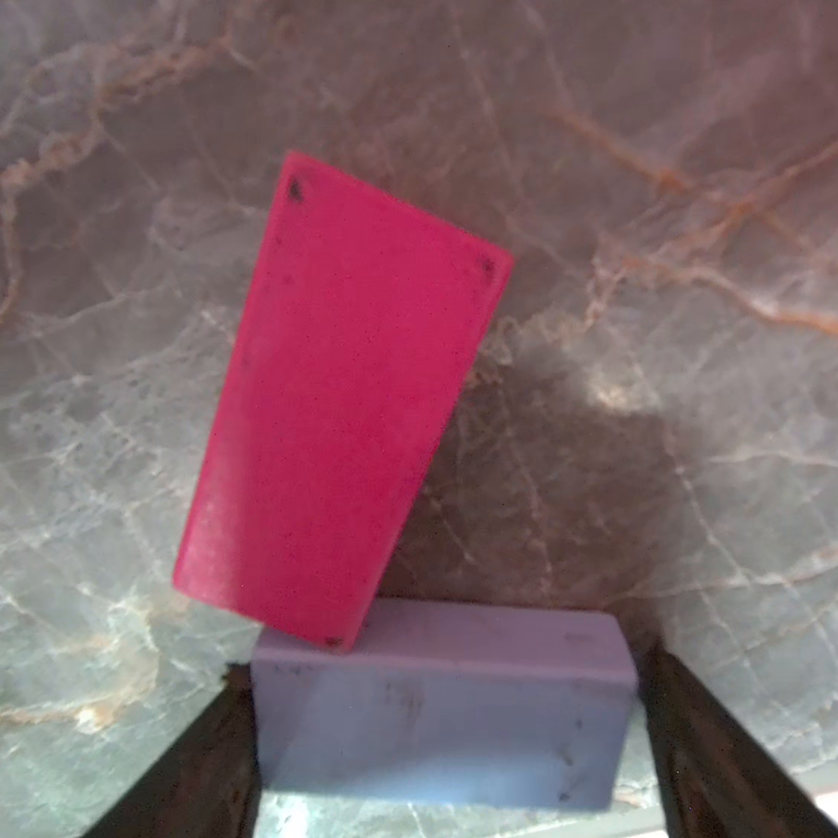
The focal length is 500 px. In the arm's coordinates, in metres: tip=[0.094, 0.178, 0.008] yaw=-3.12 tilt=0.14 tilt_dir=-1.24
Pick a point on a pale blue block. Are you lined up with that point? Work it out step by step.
Pale blue block: pixel (437, 721)
Spot straight below the gripper: (458, 691)
Gap right in the picture ≈ -0.003 m
Gap up in the picture ≈ 0.008 m, after correcting for the viewing angle (in raw pixels, the point is below the landing spot)
Picture right, in the arm's axes = (cos(yaw), sin(yaw)) = (cos(-3.12), sin(-3.12)) = (-1.000, -0.022)
Picture up, in the arm's axes = (-sin(yaw), cos(yaw)) = (0.022, -1.000)
Move = gap right × picture right + gap up × picture up = -0.003 × (-1.000, -0.022) + 0.008 × (0.022, -1.000) = (0.003, -0.008) m
New position = tip + move = (0.094, 0.178) + (0.003, -0.008) = (0.097, 0.170) m
Length of the move = √(0.003² + (-0.008)²) = 0.009 m
Lined up (within 0.02 m)? 0.009 < 0.02, so yes
